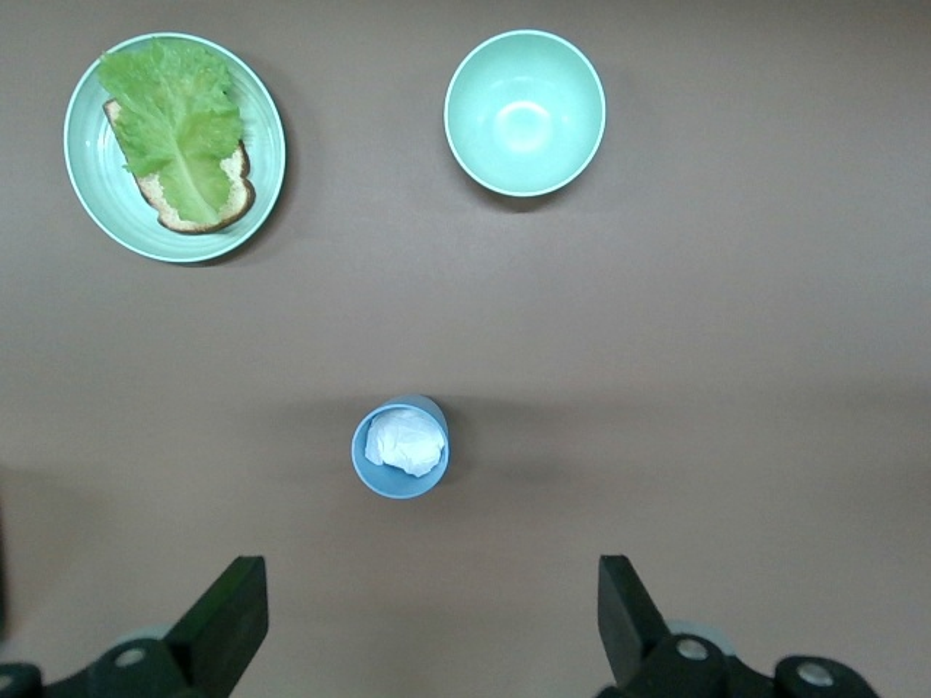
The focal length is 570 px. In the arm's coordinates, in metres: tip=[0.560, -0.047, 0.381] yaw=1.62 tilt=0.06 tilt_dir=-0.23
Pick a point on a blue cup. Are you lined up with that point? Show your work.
Blue cup: pixel (389, 480)
Going straight down, the gripper lands at: (466, 359)
Gap right in the picture: about -0.067 m
Gap up in the picture: about -0.093 m
Picture right, in the arm's axes = (cos(yaw), sin(yaw)) = (cos(1.62), sin(1.62)) = (-0.049, 0.999)
Picture up, in the arm's axes = (-sin(yaw), cos(yaw)) = (-0.999, -0.049)
Move = gap right * picture right + gap up * picture up = -0.067 * (-0.049, 0.999) + (-0.093) * (-0.999, -0.049) = (0.096, -0.062) m
Goal = tip + move = (0.560, -0.047) + (0.096, -0.062) = (0.656, -0.109) m
Distance to move = sqrt(0.096^2 + (-0.062)^2) = 0.114 m
Lined up (within 0.02 m)? 0.114 >= 0.02, so no
